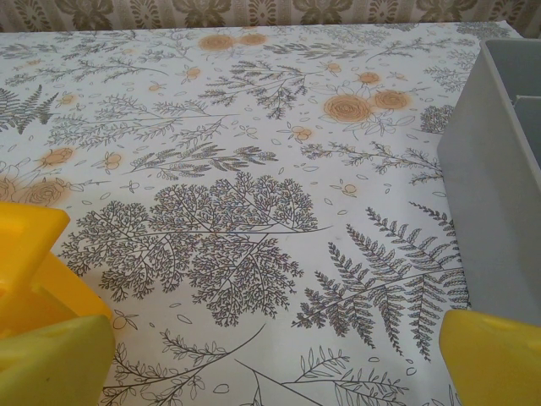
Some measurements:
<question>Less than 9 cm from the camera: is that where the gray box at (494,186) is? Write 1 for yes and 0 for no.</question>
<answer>0</answer>
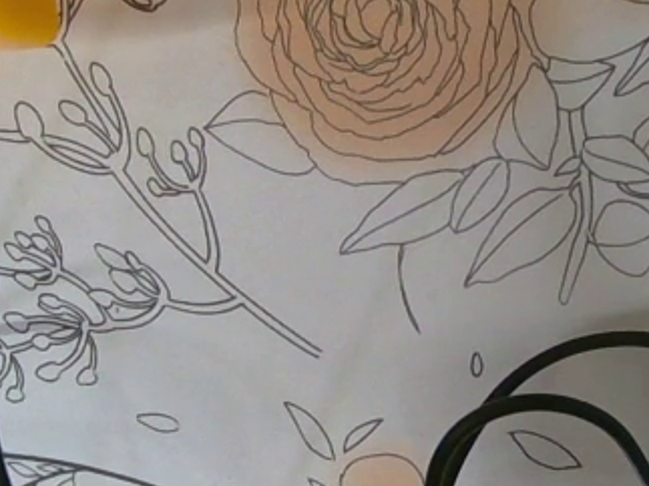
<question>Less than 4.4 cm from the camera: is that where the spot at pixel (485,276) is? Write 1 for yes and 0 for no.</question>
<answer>0</answer>
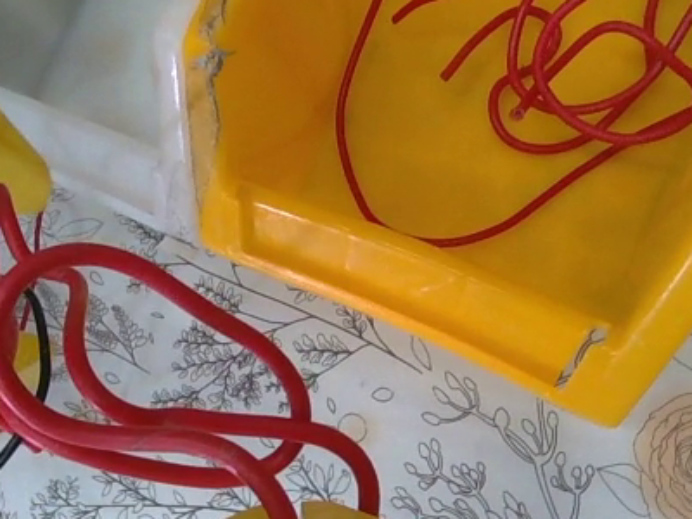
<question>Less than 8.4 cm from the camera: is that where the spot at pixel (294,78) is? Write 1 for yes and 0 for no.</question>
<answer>0</answer>
